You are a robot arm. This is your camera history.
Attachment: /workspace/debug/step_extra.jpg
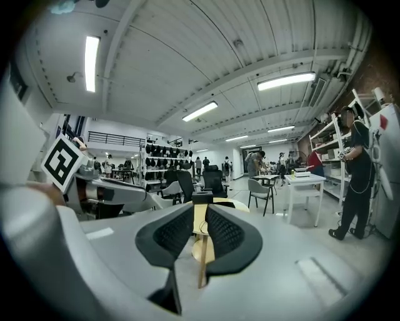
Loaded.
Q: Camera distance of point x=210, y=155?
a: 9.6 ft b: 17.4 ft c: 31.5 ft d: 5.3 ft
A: b: 17.4 ft
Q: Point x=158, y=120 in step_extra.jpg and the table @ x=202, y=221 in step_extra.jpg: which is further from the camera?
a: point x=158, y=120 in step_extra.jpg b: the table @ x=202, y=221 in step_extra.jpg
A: a: point x=158, y=120 in step_extra.jpg
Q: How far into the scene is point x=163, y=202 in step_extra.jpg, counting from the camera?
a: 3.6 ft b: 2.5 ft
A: a: 3.6 ft
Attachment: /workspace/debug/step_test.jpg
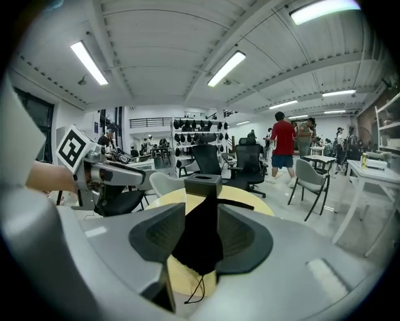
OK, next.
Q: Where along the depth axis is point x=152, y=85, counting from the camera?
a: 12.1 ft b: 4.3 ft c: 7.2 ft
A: c: 7.2 ft
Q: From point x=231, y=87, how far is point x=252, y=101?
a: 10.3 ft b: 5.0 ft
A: b: 5.0 ft
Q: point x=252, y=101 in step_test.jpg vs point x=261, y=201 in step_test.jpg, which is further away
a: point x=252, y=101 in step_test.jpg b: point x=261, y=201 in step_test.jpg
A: a: point x=252, y=101 in step_test.jpg
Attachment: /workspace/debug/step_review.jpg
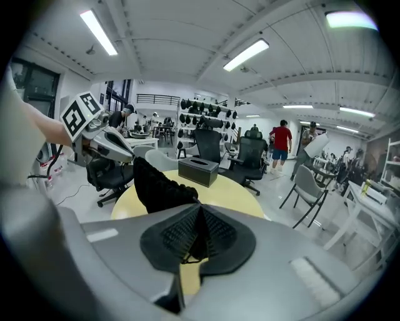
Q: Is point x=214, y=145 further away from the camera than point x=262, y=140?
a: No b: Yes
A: a: No
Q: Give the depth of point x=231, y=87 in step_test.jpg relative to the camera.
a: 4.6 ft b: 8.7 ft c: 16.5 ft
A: b: 8.7 ft
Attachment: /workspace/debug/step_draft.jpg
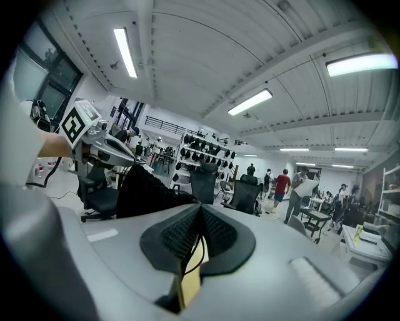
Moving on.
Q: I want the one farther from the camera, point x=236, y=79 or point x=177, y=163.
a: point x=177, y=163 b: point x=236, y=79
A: a: point x=177, y=163
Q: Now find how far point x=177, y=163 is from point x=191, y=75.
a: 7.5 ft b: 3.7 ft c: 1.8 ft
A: a: 7.5 ft
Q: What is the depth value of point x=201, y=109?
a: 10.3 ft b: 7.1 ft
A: a: 10.3 ft
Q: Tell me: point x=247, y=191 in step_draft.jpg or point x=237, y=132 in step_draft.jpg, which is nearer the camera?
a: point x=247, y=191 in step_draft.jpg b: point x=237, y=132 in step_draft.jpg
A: a: point x=247, y=191 in step_draft.jpg
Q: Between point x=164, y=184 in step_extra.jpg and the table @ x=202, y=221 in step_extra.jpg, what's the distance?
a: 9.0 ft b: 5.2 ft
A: a: 9.0 ft
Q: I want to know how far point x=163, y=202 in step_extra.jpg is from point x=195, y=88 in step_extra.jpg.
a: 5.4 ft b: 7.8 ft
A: b: 7.8 ft
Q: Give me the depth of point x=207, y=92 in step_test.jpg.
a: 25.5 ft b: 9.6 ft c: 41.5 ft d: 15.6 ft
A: b: 9.6 ft
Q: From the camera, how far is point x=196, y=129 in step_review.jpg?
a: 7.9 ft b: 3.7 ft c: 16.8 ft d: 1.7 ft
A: b: 3.7 ft
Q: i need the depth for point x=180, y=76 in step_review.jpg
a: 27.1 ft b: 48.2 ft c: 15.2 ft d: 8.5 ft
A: d: 8.5 ft
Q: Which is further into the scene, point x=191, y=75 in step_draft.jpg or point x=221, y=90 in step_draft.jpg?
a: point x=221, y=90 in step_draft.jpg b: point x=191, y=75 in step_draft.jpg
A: a: point x=221, y=90 in step_draft.jpg
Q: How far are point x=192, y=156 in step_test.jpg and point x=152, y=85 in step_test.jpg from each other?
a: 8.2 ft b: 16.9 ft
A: a: 8.2 ft
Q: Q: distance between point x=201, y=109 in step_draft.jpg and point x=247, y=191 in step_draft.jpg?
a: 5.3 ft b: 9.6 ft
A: b: 9.6 ft
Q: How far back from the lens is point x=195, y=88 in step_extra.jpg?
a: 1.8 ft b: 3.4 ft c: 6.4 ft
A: c: 6.4 ft
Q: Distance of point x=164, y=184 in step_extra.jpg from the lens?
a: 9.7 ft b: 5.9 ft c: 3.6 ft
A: a: 9.7 ft
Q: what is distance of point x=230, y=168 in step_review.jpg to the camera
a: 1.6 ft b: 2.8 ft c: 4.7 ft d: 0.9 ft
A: c: 4.7 ft
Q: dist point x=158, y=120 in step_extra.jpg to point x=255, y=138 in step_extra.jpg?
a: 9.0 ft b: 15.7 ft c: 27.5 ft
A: b: 15.7 ft
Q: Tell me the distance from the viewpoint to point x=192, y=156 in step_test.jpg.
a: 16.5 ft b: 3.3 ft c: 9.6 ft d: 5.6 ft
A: c: 9.6 ft
